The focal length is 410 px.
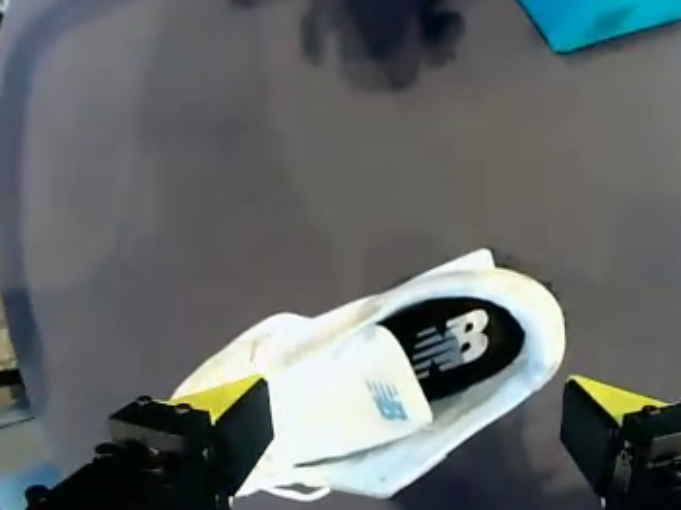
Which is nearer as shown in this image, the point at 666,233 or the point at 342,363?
the point at 342,363

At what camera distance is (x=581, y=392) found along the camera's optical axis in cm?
8.7

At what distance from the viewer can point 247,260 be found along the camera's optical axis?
0.308 m

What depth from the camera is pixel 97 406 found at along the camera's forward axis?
1.078 feet

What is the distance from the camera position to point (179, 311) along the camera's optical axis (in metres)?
0.316

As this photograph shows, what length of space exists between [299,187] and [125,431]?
0.818 feet

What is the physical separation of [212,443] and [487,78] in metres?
0.308

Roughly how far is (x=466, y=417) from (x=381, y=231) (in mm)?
145

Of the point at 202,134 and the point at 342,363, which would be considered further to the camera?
the point at 202,134

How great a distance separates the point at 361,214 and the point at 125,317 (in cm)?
22.8

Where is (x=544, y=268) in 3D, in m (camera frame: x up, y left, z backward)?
(-0.011, -0.145, -0.268)

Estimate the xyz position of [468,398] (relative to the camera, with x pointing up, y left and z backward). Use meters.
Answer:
(-0.082, -0.069, -0.212)

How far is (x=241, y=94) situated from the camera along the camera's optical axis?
1.051 ft

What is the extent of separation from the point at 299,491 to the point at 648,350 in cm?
29.1

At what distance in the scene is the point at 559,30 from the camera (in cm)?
25.3

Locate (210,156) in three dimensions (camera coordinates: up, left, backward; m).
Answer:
(0.079, 0.110, -0.321)

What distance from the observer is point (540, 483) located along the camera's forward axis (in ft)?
0.840

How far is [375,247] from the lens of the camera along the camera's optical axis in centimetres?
29.1

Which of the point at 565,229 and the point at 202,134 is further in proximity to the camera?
the point at 202,134

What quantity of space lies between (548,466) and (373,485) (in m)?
0.163

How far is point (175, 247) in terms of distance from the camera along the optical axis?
1.051ft
